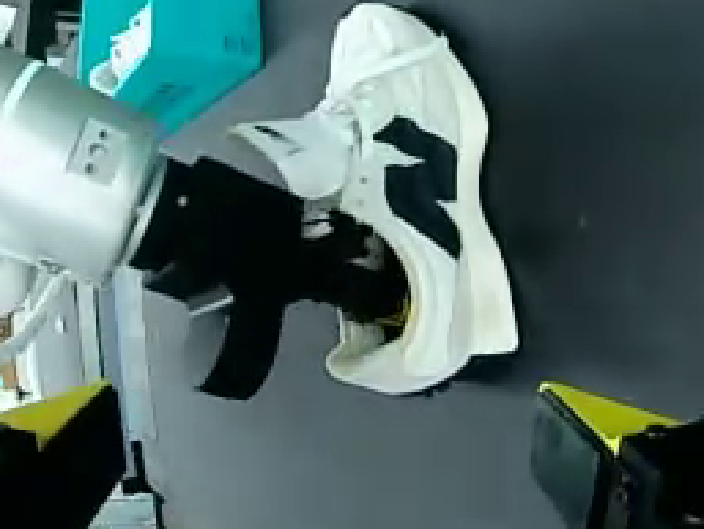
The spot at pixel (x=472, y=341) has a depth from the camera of 0.372 m.
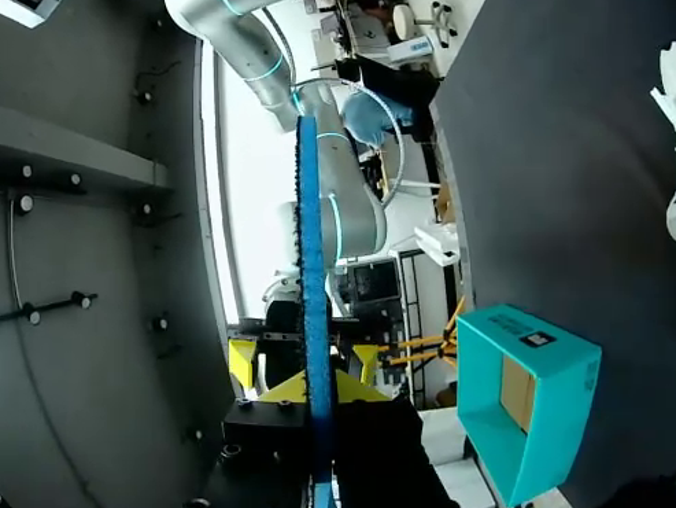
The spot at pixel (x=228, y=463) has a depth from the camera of 0.060 m.
